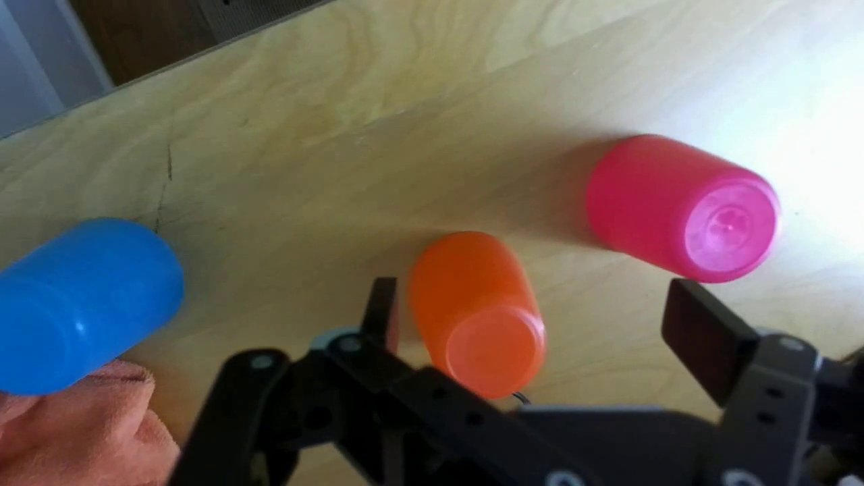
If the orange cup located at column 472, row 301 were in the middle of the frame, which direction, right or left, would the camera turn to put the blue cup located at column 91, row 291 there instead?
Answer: left
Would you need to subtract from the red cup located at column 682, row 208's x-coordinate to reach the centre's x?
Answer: yes
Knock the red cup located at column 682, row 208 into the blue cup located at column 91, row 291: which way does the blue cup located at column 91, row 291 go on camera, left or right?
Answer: left
